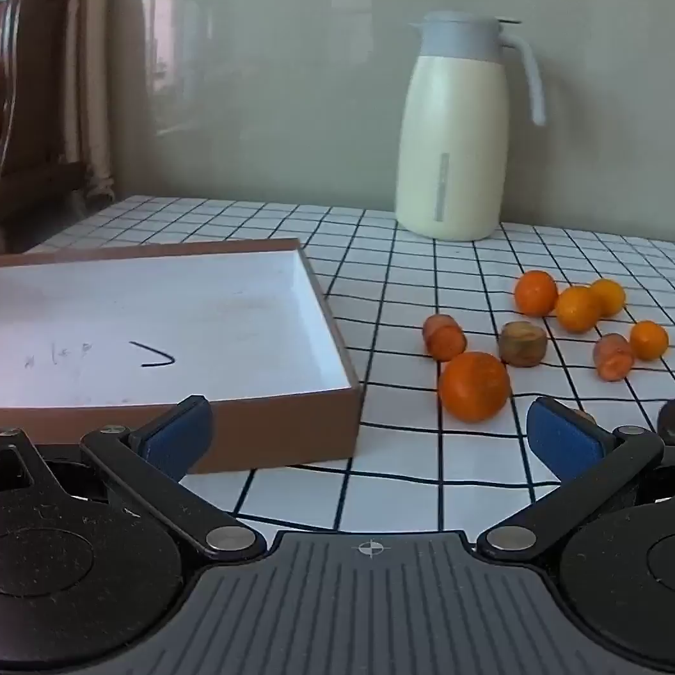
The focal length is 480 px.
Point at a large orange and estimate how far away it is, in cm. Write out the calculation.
Position in the image: (473, 387)
Opposite edges: (448, 412), (499, 360)
Apparent size = sqrt((499 - 448)^2 + (412 - 360)^2) = 73 px
Physical size ≈ 4.2 cm
Distance = focal length * physical size / apparent size = 480 * 4.2 / 73 = 27.6 cm
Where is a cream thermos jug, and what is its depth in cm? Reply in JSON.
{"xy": [452, 171], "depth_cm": 52.8}
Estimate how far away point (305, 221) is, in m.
0.608
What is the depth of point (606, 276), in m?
0.497
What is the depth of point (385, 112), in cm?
64.9
